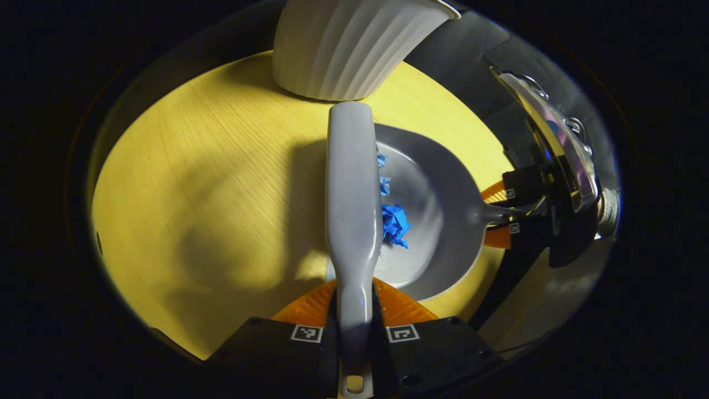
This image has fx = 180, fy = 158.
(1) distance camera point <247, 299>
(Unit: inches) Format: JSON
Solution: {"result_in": 5.5}
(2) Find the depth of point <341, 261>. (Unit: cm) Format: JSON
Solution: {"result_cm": 10.5}
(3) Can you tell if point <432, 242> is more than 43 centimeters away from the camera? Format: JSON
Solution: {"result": false}
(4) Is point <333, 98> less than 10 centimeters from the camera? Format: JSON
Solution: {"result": false}
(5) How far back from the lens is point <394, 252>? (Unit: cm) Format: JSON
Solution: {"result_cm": 19.5}
